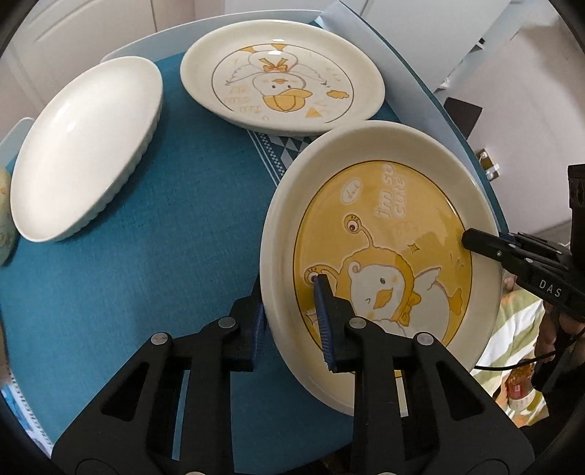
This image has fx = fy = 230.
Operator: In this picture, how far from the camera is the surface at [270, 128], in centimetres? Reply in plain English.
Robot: The distance from the camera to the surface at [270, 128] is 13.1 cm.
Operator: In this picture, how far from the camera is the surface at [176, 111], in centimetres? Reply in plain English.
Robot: The distance from the camera to the surface at [176, 111] is 13.9 cm.
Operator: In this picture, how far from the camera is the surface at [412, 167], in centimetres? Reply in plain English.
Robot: The distance from the camera to the surface at [412, 167] is 14.5 cm.
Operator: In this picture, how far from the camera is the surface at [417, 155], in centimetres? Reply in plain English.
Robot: The distance from the camera to the surface at [417, 155] is 13.7 cm.
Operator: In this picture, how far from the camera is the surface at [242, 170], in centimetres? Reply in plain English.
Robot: The distance from the camera to the surface at [242, 170] is 13.7 cm.
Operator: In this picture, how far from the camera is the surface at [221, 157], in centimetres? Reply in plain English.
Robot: The distance from the camera to the surface at [221, 157] is 13.6 cm.
